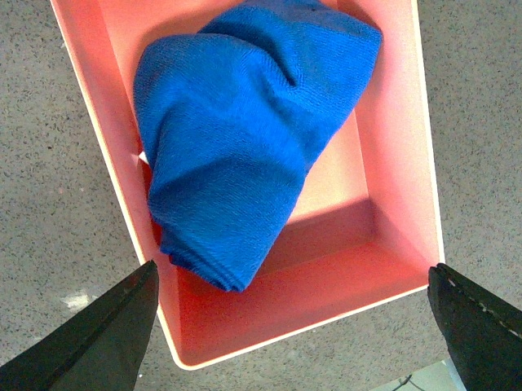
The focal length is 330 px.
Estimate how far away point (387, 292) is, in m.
0.28
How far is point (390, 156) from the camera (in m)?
0.30
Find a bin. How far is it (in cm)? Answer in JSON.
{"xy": [400, 245], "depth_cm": 32.1}
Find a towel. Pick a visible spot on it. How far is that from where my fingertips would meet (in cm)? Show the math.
Where the fingertips would meet: at (286, 272), depth ≈ 10.0 cm
Towel: at (245, 138), depth ≈ 24.5 cm
Forward = object depth − fingertip depth = 24.5 − 10.0 = 14.5 cm
Right of the fingertips ≈ -1.9 cm
Down from the fingertips ≈ -6.8 cm
Total distance = √(forward² + right² + down²) = √(14.5² + (-1.9)² + (-6.8)²) = 16.1 cm
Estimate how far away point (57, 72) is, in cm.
28.7
